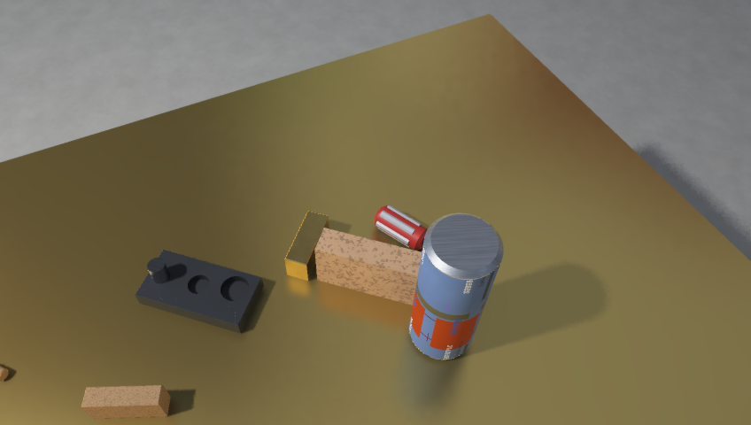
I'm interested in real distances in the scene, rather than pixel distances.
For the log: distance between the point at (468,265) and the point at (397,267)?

4.2 inches

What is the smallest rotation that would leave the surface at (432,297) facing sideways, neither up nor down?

0 degrees

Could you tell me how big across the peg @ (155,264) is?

0.6 inches

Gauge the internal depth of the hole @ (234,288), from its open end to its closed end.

0.3 inches

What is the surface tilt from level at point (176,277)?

0 degrees

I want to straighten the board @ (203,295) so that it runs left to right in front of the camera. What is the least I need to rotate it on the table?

17 degrees

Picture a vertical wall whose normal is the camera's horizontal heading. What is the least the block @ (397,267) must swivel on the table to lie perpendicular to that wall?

77 degrees

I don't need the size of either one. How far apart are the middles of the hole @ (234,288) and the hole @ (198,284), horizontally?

1.2 inches

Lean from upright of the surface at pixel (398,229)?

38 degrees

